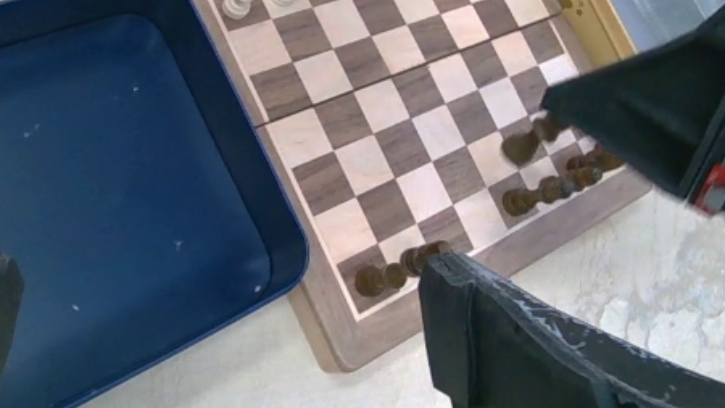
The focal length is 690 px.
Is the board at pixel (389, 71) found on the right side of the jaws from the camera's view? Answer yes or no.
Yes

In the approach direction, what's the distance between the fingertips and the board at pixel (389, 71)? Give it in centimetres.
25.0 centimetres

